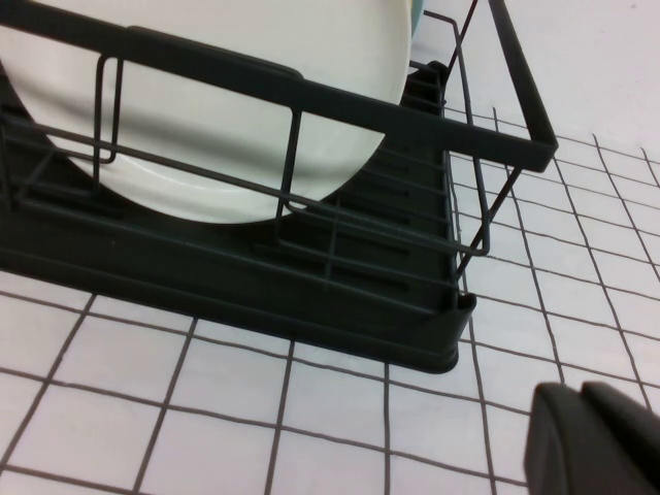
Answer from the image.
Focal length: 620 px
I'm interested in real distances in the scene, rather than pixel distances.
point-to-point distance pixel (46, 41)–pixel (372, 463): 26.7 centimetres.
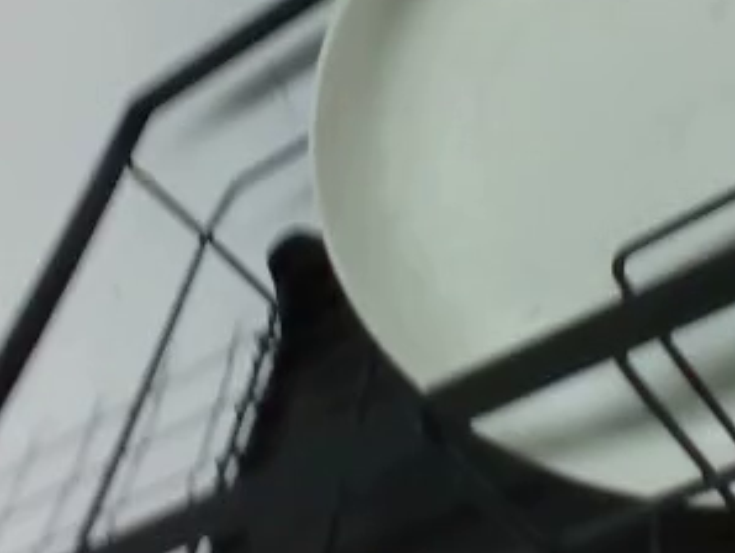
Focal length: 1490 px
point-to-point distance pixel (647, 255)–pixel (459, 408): 9.6 centimetres.
